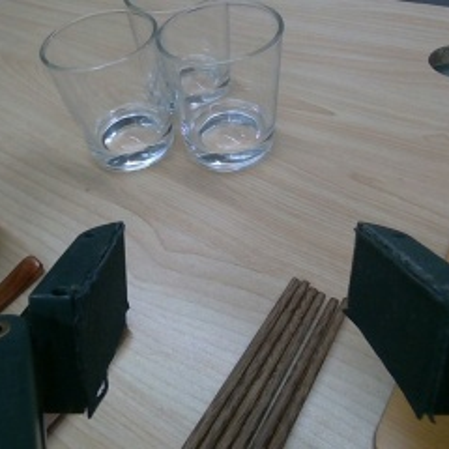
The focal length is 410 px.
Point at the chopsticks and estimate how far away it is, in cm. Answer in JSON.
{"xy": [272, 369], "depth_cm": 18.9}
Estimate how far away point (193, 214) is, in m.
0.259
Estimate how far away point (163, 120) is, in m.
0.278
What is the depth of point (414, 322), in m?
0.077
